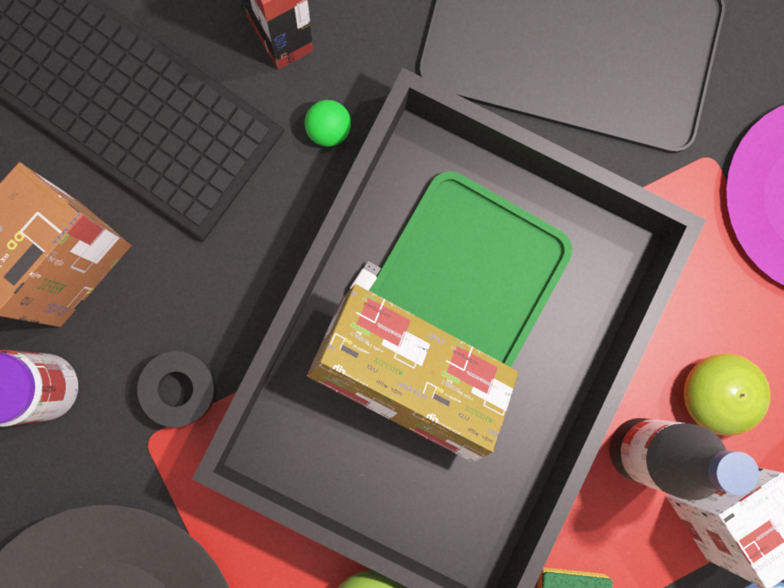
The ball near column 328, row 123 is at a depth of 892mm.
Seen from the camera, the plug near column 367, row 276 lies at a depth of 904mm.
Seen from the camera, the tray near column 475, row 266 lies at a depth of 922mm.
The vector from the spot at pixel column 407, row 213 to the ball near column 328, row 123 has a length of 113mm.
Looking through the camera, the spot at pixel column 287, row 160 is about 930mm away.
Along the camera's viewing axis, the spot at pixel column 407, row 213 is 926mm out.
